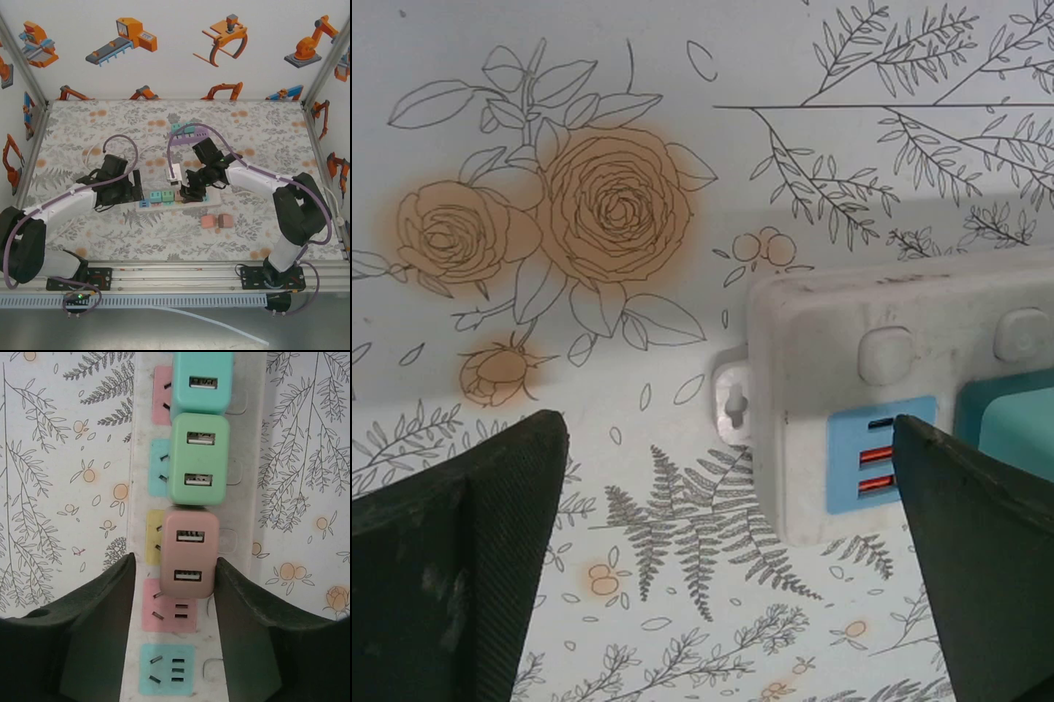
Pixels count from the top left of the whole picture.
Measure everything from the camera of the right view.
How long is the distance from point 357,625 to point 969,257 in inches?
6.76

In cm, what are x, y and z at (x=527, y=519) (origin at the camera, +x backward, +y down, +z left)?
(-12.2, 3.6, 3.7)

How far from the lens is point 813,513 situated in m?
0.17

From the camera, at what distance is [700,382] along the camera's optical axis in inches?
6.95

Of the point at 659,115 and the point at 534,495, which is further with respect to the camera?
the point at 659,115

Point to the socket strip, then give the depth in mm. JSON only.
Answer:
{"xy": [963, 307], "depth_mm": 152}

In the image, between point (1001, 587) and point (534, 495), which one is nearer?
point (1001, 587)

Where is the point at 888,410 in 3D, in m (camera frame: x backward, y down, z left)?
(-0.158, 0.017, -0.052)

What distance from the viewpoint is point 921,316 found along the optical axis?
0.492 ft

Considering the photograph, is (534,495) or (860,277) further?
(860,277)

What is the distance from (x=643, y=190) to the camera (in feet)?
0.50

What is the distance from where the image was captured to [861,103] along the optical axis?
0.16 metres

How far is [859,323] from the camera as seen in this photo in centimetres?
14.6

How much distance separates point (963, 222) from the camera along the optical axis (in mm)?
176

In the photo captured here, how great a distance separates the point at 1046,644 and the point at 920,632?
190 mm

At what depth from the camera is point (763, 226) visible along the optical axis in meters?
0.16

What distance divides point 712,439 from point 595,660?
0.10 m

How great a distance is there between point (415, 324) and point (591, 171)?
62mm
